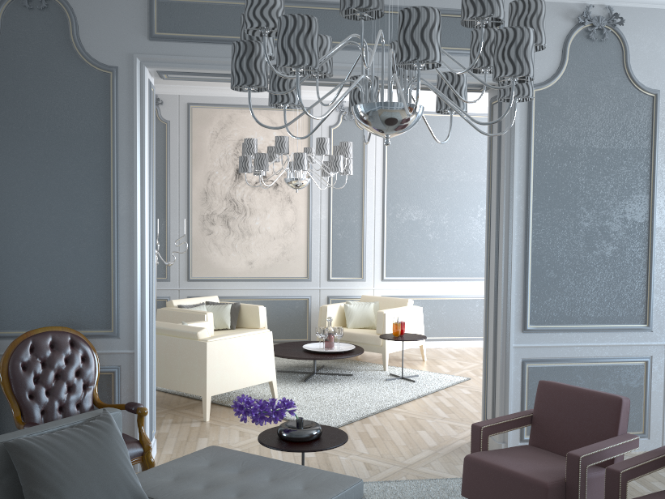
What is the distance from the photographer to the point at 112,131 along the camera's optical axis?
3.85m

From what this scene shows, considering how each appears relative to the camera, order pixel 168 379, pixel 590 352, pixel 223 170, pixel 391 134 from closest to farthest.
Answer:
pixel 391 134, pixel 590 352, pixel 168 379, pixel 223 170

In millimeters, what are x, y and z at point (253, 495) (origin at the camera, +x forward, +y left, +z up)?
(2646, 289, -906)

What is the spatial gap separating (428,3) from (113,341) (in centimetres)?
255

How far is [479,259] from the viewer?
311 inches

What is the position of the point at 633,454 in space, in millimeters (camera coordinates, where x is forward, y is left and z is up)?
(4247, -1806, -1234)

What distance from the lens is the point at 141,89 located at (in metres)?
3.88

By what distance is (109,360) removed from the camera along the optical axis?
12.8 feet

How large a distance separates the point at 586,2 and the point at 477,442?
2627 millimetres

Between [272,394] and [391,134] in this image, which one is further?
[272,394]

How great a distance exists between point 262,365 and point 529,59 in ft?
12.5

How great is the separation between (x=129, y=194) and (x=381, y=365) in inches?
142

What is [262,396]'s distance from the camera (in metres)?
5.60

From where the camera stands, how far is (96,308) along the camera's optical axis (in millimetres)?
3886

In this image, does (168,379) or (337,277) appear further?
(337,277)

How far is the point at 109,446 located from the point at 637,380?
3.19m

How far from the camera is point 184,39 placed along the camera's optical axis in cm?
388

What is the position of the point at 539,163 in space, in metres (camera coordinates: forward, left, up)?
(4.16, -1.20, 0.50)

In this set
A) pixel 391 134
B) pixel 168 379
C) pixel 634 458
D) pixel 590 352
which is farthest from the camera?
pixel 168 379

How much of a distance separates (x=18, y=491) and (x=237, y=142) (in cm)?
554

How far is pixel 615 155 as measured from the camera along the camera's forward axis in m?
4.21

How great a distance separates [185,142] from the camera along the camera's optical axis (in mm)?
7472

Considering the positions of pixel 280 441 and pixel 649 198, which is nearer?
pixel 280 441
